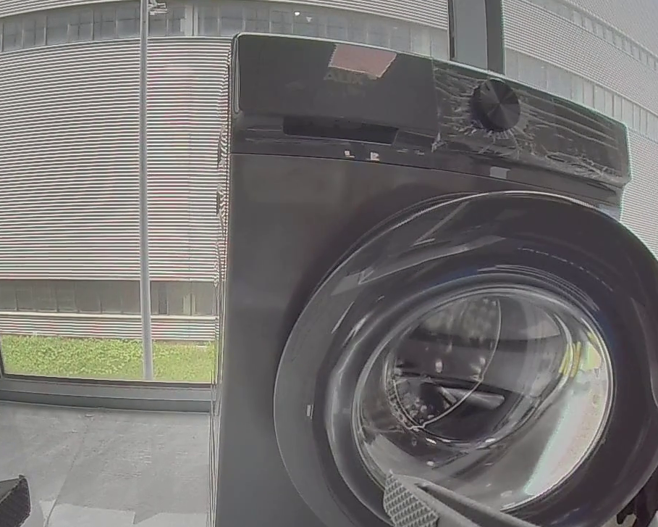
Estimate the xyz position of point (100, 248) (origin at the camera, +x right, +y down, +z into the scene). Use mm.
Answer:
(-636, -53, 931)

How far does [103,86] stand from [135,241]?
1.478 feet

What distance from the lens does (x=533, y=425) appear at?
1.953ft

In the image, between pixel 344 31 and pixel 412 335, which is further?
pixel 344 31

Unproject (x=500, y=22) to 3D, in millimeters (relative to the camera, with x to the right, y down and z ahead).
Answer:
(530, -671, 997)

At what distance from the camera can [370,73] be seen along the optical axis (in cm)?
38.3

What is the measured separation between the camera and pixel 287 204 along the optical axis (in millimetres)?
387

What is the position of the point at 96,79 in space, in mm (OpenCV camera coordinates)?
(-589, -524, 833)

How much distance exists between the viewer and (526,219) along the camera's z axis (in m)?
0.48

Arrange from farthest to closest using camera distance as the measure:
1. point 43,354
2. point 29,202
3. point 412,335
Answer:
point 43,354
point 29,202
point 412,335

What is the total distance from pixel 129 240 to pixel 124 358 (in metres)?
0.38

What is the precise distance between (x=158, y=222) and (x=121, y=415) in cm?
59.7

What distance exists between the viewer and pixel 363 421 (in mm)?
470

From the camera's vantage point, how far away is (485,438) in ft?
1.87

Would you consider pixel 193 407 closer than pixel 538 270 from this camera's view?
No

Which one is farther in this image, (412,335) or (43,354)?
(43,354)

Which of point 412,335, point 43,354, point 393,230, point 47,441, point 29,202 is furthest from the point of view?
point 43,354

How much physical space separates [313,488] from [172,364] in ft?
2.50

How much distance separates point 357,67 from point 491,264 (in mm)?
277

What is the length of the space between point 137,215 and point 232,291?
716mm

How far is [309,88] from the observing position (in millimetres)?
362

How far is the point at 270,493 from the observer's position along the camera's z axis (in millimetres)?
471

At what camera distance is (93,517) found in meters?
0.58
